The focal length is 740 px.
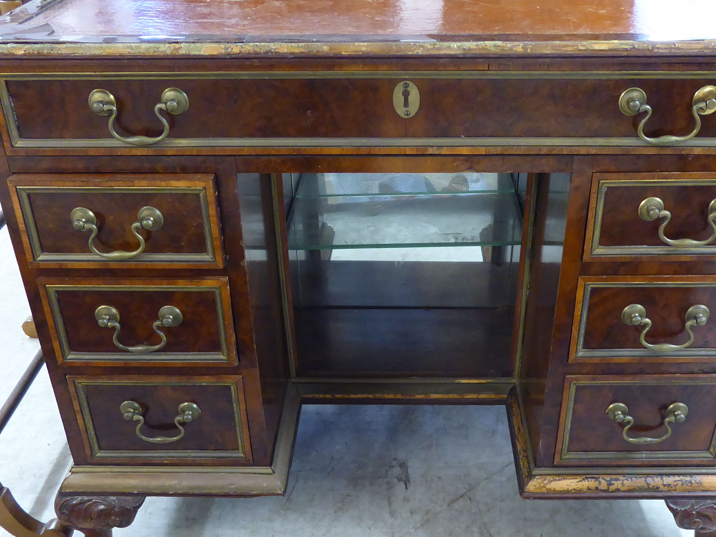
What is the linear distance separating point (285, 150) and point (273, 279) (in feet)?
1.41

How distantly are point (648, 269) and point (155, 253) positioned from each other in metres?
0.74

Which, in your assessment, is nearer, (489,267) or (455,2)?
(455,2)

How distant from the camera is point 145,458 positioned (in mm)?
1317

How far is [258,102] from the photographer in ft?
3.32

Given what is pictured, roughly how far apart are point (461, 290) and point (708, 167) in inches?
30.9

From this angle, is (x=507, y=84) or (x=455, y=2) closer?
(x=507, y=84)

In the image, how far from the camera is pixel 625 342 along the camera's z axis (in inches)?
45.8

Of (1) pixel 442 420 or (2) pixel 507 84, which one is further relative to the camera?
(1) pixel 442 420

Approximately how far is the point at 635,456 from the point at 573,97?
0.65m

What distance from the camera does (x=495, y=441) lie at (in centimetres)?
164

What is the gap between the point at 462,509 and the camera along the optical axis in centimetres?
148

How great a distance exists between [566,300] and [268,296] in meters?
0.54

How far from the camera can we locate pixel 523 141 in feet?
3.33

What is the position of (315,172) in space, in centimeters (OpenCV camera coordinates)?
(-6, -14, 111)

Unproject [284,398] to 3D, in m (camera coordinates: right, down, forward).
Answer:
(-0.15, 0.27, 1.53)

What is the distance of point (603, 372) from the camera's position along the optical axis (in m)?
1.19

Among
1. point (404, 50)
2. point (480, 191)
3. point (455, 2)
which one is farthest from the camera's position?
point (480, 191)

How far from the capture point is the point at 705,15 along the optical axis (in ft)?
3.45

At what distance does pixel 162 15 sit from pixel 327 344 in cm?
79

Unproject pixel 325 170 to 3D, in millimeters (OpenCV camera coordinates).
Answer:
(-45, -138, 1062)

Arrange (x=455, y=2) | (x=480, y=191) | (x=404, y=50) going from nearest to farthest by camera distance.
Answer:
(x=404, y=50) → (x=455, y=2) → (x=480, y=191)

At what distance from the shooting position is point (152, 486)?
1312 mm
